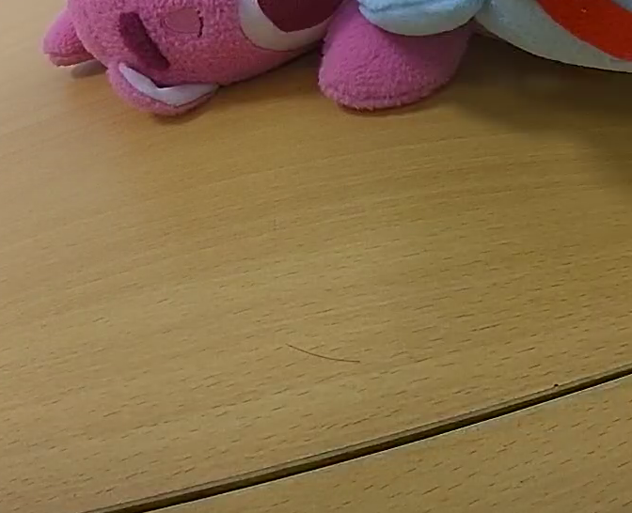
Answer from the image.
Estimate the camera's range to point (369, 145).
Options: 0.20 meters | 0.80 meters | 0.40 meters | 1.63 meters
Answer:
0.20 meters
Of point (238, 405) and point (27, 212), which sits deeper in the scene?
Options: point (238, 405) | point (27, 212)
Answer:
point (27, 212)
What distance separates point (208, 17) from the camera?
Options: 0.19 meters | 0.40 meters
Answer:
0.19 meters
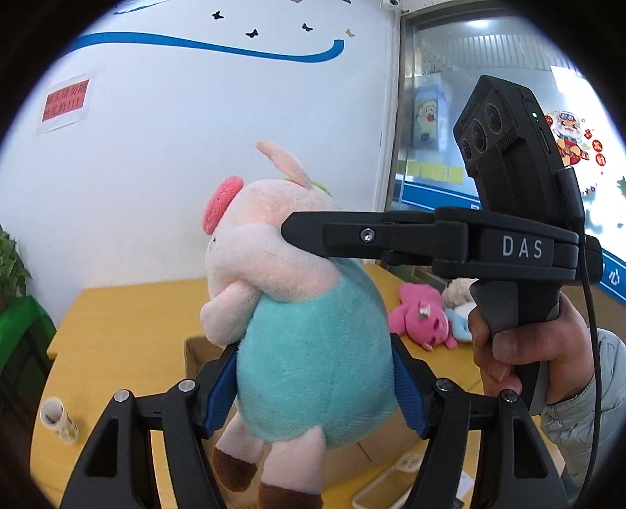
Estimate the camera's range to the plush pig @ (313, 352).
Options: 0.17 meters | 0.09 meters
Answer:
0.09 meters
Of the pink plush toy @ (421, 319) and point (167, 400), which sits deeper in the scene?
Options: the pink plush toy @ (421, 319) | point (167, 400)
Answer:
the pink plush toy @ (421, 319)
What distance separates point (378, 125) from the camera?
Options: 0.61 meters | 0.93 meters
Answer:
0.93 meters
